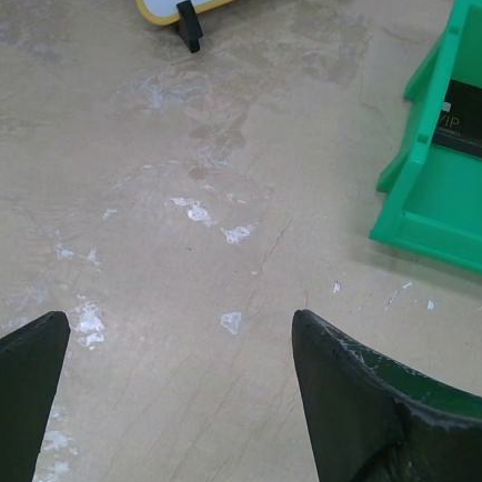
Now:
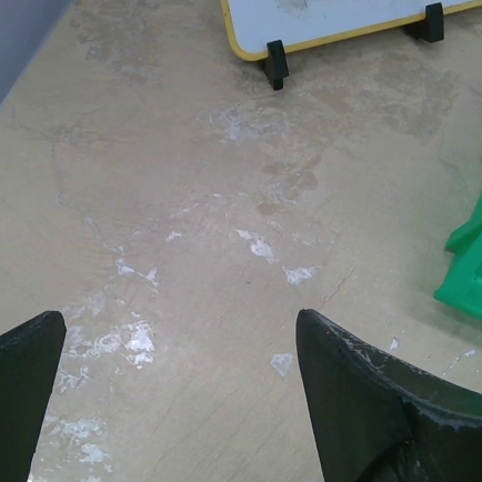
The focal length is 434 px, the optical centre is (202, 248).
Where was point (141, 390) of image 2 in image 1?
[96, 370]
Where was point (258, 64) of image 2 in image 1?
[172, 28]
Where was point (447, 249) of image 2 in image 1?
[378, 190]
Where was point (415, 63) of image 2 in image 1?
[329, 10]
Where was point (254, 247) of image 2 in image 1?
[191, 212]
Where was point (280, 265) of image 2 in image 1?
[218, 227]
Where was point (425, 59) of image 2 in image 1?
[338, 5]
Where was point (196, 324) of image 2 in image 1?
[142, 297]
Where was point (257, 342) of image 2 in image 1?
[204, 306]
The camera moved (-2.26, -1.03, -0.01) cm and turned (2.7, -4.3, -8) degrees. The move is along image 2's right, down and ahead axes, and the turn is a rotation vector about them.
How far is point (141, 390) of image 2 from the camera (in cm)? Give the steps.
Match in image 1: (96, 370)
Lens distortion: small
With the camera's turn undone = (96, 370) rotated by (-2.7, 4.3, 8) degrees = (111, 376)
Shift in x = 111 − 141 = -30 px
Pixels from centre = 111 − 202 = -91 px
Depth = (focal length × move right − pixels from centre × move ahead) / shift = (434 × (-2.26) − (-91) × (-0.01)) / (-30) = (-980.84 − 0.91) / (-30) = -981.75 / (-30) = 32.7 cm
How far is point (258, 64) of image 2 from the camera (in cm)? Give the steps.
Match in image 1: (172, 28)
Lens distortion: small
With the camera's turn undone = (172, 28) rotated by (-2.7, 4.3, 8) degrees = (234, 53)
Shift in x = 234 − 258 = -24 px
Pixels from centre = 234 − 202 = 32 px
Depth = (focal length × move right − pixels from centre × move ahead) / shift = (434 × (-2.26) − 32 × (-0.01)) / (-24) = (-980.84 − (-0.32)) / (-24) = -980.52 / (-24) = 40.9 cm
